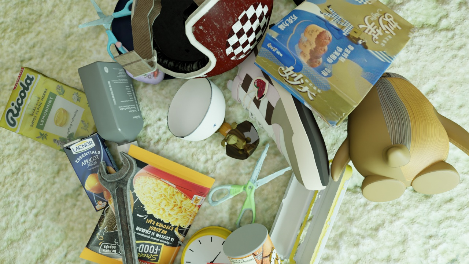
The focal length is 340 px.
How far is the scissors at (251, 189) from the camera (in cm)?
60.6
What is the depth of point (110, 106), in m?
0.573
